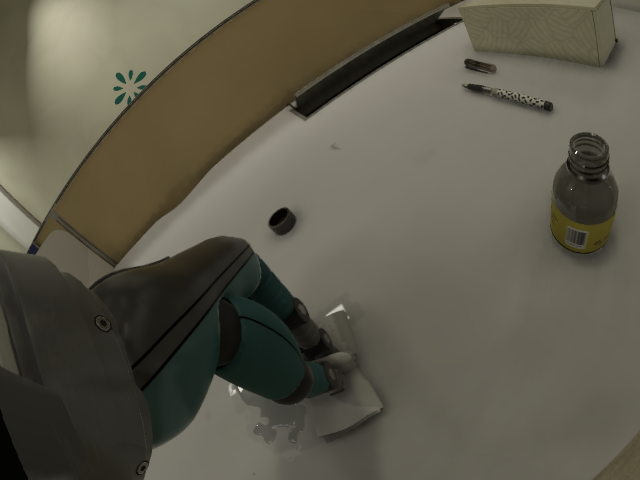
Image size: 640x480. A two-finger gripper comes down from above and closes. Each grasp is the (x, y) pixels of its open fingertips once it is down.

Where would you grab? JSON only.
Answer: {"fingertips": [[496, 106], [516, 90]]}

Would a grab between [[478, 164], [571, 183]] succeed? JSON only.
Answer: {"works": false, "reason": "finger_hits_object"}

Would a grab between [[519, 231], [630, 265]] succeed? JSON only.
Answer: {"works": false, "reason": "misses"}

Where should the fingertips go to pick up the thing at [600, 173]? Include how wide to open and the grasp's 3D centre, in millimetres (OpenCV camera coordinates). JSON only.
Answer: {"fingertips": [[534, 185], [634, 207]], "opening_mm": 62, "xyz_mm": [139, -23, 110]}

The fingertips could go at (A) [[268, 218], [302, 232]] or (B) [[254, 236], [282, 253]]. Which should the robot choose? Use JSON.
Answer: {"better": "A", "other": "misses"}

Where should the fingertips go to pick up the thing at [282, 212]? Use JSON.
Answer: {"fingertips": [[267, 240], [301, 207]]}

